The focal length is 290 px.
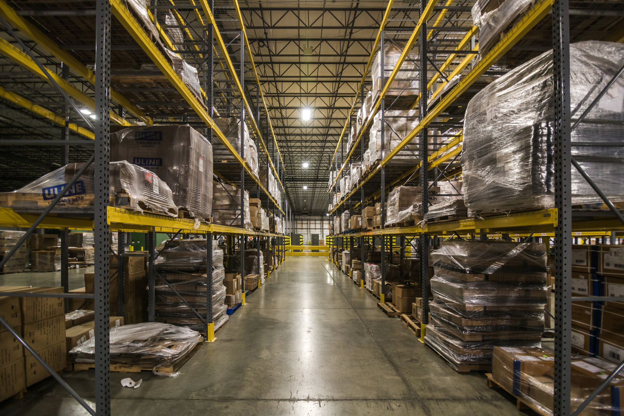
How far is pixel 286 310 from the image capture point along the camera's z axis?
6742mm

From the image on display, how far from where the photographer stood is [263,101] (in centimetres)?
1135

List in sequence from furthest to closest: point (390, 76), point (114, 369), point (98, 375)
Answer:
point (390, 76), point (114, 369), point (98, 375)

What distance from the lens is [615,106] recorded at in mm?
2301

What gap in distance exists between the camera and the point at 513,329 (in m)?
3.55

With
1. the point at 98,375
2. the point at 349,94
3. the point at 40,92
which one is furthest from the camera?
the point at 349,94

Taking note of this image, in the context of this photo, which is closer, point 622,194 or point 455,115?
point 622,194

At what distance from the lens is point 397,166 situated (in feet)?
25.0

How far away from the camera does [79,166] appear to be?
257 centimetres

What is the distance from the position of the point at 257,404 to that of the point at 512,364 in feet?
8.52

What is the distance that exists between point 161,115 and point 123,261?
2484 millimetres

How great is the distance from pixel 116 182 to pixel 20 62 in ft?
6.51

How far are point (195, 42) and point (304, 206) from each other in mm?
35288

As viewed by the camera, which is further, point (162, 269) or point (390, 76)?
point (390, 76)

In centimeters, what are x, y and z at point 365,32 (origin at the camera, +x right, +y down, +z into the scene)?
(201, -658, 1098)

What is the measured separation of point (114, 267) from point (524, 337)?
6134 mm

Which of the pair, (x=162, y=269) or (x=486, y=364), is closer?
(x=486, y=364)

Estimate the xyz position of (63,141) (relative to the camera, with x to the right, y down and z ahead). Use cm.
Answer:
(-189, -51, 222)

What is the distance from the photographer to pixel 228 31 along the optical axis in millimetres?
7191

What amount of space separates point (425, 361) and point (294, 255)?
23.1 m

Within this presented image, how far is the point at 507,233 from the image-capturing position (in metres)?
5.24

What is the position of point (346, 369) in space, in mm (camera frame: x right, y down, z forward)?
(449, 2077, 3754)

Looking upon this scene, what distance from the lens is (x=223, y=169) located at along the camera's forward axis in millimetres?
7812
